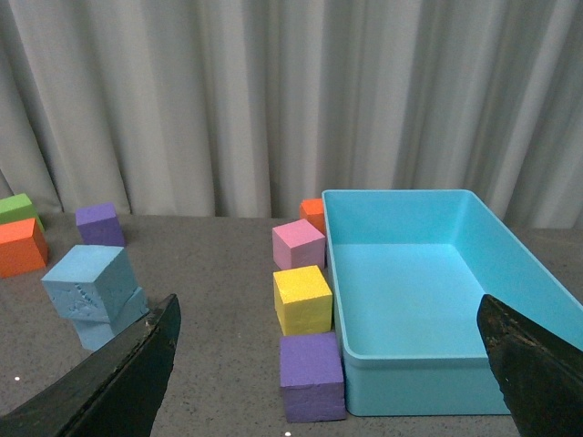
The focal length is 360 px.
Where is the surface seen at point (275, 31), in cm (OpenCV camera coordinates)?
(-2.7, -31.8, 59.8)

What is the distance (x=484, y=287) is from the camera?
1.707 ft

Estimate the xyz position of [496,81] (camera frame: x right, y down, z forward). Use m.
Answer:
(0.341, -0.236, 0.598)

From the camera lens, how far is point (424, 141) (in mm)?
679

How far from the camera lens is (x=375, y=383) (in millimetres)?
325

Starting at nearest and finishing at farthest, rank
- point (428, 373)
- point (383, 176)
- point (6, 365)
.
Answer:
point (428, 373) < point (6, 365) < point (383, 176)

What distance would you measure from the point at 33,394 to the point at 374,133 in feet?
2.014

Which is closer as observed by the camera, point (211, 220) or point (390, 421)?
point (390, 421)

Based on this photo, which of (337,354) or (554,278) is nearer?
(337,354)

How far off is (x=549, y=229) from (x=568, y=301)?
0.382 metres

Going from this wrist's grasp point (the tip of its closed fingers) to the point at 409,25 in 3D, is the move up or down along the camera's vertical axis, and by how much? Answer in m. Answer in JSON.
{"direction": "up", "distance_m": 0.320}

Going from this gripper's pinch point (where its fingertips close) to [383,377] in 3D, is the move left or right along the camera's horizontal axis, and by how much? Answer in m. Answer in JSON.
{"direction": "right", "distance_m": 0.073}

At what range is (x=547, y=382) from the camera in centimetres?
7.6

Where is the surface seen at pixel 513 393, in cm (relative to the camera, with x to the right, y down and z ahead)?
(5.3, 4.1, 8.5)

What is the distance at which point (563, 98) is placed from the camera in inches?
23.97

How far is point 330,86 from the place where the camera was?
0.616 meters

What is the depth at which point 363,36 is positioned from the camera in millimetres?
603

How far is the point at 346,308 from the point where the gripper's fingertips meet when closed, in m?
0.405

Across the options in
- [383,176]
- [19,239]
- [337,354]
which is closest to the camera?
[337,354]

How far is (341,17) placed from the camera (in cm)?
57.6

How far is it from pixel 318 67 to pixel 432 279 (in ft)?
1.251

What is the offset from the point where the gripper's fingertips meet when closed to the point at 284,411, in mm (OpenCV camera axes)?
(-15, 169, 267)

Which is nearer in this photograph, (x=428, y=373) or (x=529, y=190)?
(x=428, y=373)

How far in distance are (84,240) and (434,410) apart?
55.2 centimetres

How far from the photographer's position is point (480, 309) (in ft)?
0.327

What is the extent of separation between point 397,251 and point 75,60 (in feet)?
1.981

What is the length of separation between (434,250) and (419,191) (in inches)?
4.19
